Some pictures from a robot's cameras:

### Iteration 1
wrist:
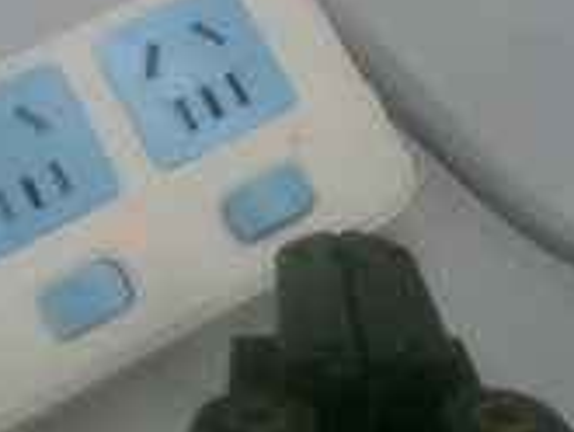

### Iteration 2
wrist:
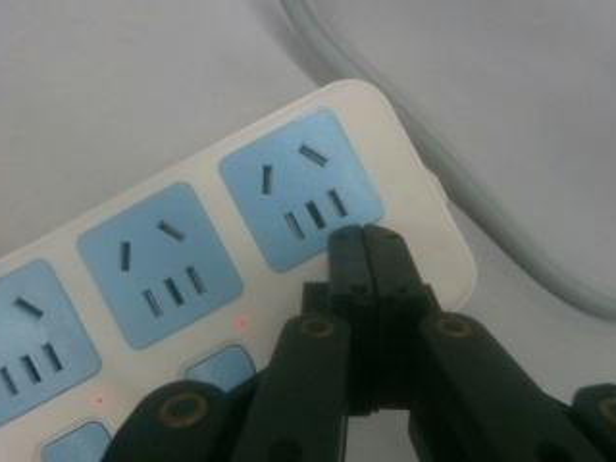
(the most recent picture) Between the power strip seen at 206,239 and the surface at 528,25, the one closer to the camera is the power strip seen at 206,239.
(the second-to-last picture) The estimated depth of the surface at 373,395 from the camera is 79 mm.
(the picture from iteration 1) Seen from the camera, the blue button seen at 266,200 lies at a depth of 158 mm.
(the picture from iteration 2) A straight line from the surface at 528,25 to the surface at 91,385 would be 176 mm long.
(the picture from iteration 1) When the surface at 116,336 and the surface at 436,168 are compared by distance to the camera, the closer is the surface at 116,336.
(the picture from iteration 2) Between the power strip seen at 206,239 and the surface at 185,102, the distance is 56 mm.
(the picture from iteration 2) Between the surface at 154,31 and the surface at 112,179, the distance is 52 mm.
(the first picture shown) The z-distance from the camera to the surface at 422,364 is 80 mm.
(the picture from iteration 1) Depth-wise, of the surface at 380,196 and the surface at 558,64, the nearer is the surface at 380,196.
